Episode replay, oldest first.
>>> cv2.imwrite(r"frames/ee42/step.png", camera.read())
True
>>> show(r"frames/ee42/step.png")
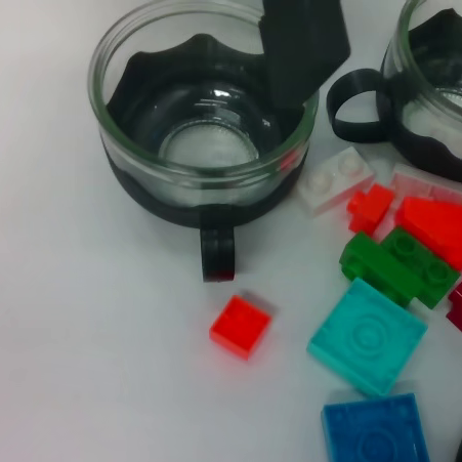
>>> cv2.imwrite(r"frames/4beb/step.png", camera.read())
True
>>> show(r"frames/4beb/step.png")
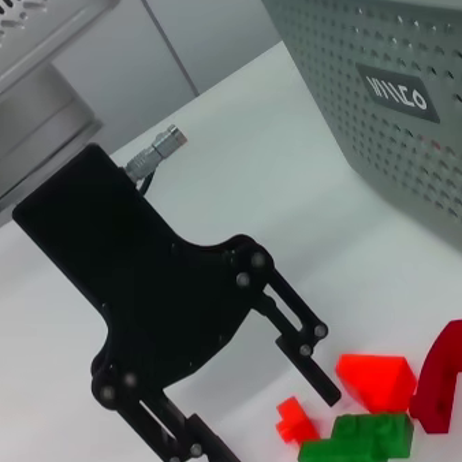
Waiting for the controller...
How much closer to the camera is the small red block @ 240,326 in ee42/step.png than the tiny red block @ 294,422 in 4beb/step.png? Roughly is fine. 15 cm
